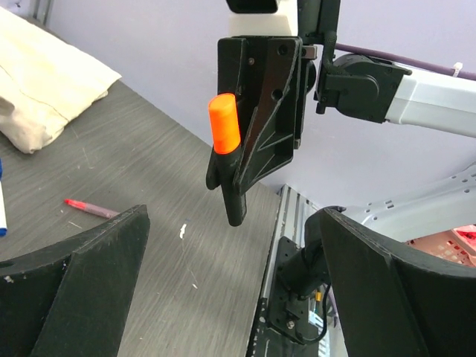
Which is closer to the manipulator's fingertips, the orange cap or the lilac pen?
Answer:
the orange cap
